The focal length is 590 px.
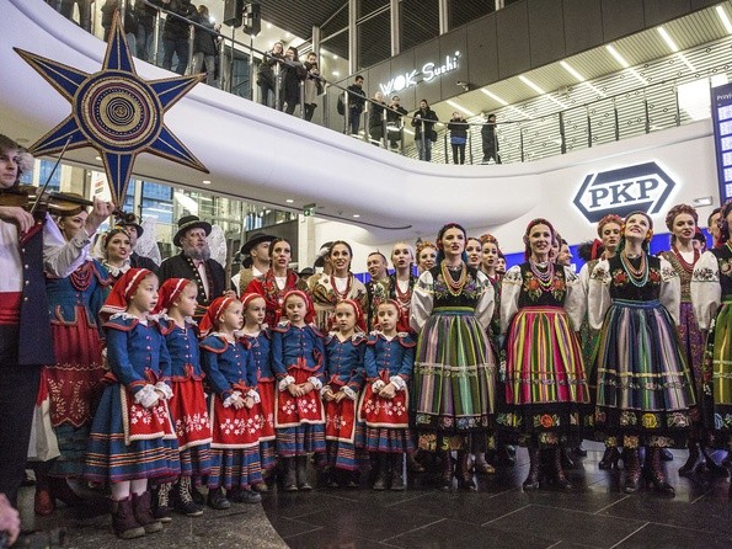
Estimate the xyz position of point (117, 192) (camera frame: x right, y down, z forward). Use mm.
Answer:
(-1299, -428, 3053)

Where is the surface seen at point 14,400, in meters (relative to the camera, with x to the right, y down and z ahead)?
(-1.41, 0.50, 2.33)

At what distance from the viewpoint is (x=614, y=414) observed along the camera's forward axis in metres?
3.49

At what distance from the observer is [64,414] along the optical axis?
9.66ft

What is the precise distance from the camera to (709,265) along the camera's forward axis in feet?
11.5

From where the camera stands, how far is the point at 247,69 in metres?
8.78

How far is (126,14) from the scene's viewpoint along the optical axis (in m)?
7.11

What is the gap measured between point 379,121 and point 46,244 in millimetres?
8900

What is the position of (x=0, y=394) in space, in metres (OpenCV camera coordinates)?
(-1.45, 0.48, 2.32)

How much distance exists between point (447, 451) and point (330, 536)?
115cm

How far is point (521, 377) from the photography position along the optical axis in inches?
142

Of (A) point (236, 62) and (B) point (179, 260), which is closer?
(B) point (179, 260)

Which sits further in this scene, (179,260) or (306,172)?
(306,172)

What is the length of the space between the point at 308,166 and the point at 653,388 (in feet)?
22.4

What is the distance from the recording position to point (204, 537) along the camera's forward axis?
2.71 m

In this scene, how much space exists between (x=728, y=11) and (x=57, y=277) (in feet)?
38.2

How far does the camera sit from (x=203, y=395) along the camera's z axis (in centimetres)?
323

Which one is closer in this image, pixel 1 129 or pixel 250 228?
pixel 1 129

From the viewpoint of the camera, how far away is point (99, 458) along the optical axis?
2.74m

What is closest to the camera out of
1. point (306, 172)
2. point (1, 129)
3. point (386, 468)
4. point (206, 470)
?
point (206, 470)

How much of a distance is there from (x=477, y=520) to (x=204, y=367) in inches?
67.2

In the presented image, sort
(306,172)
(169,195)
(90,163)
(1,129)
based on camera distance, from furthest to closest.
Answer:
(169,195)
(306,172)
(90,163)
(1,129)

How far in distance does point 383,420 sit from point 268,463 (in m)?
0.75
